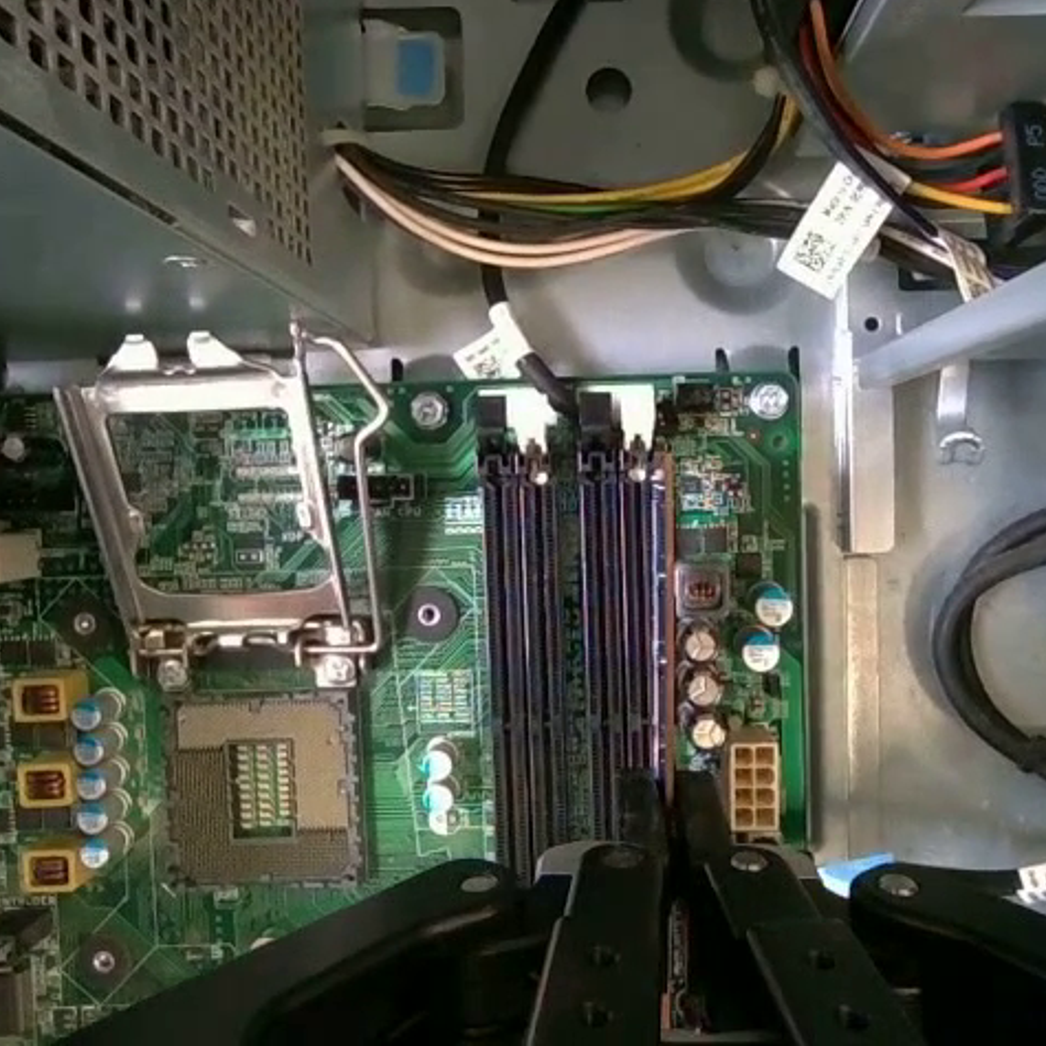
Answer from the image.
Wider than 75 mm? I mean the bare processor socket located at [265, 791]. no
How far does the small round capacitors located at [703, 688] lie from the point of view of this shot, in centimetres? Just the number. 17.7
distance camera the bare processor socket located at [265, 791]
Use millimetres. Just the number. 189
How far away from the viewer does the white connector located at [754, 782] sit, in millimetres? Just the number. 178
